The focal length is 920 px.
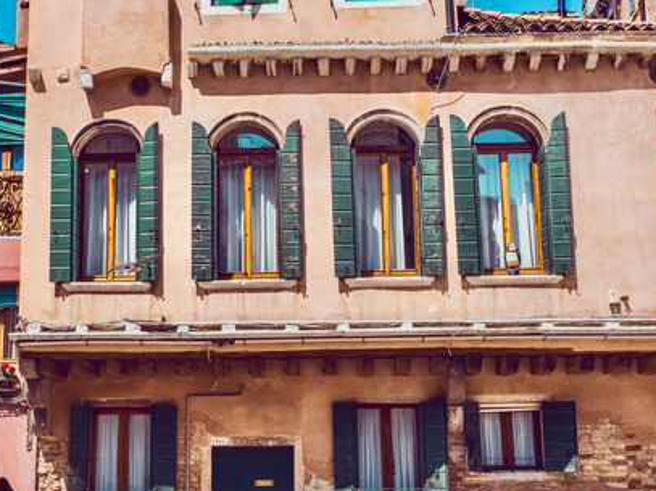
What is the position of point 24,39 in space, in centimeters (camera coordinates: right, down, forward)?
(-622, -425, 1845)

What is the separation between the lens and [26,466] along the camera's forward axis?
12049 millimetres

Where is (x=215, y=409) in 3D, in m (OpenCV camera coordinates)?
(-1.50, 2.19, 12.15)

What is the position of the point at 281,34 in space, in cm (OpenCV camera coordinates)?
(-66, -293, 1279)

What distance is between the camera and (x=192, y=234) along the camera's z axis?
12.0 metres

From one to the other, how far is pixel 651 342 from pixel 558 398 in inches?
56.0

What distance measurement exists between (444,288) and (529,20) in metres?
4.54

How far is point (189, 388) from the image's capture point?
12.2 metres

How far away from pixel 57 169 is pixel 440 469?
21.1 feet

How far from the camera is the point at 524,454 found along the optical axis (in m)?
12.6

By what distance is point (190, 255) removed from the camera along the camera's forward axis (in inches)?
472

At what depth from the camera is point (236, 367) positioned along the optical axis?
12031 mm

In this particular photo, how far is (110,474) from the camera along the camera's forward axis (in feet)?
40.0

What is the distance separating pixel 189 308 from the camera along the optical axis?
11870mm

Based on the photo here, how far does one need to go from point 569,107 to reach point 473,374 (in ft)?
12.5

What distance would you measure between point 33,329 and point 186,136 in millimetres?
3285

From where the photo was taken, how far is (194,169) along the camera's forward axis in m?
12.2

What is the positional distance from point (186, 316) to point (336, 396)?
2.27 meters
